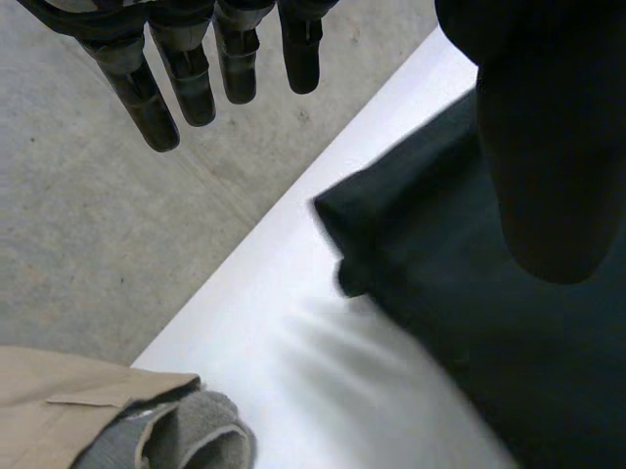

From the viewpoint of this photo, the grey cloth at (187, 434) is 268 millimeters away.
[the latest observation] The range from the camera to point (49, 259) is 541 millimeters.
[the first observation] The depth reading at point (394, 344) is 252 millimeters.
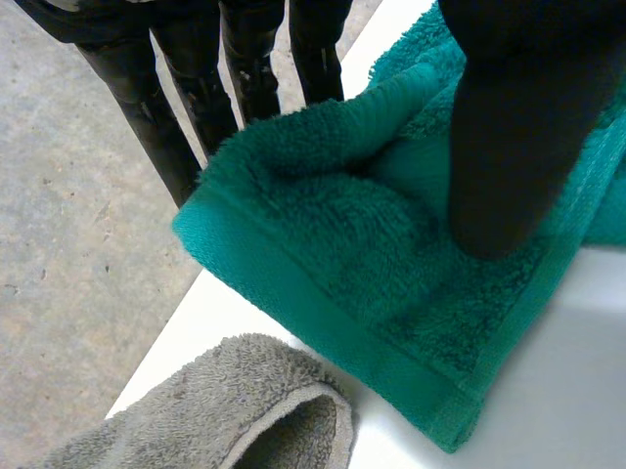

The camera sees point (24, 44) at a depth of 443 millimeters.
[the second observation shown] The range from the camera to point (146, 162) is 500 millimeters.
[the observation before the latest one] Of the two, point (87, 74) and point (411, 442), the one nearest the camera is point (411, 442).
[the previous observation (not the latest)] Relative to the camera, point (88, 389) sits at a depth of 281 millimeters.
